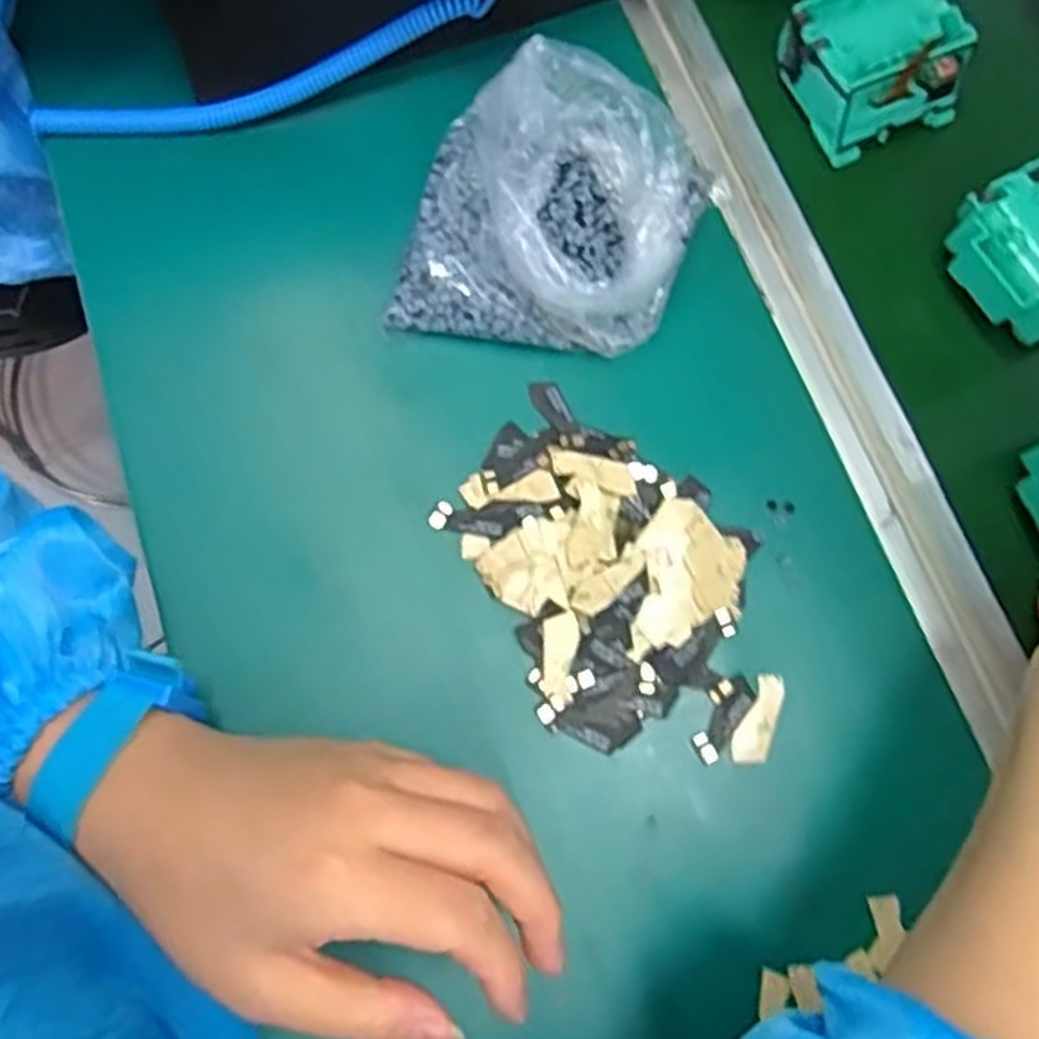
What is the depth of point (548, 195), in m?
0.387
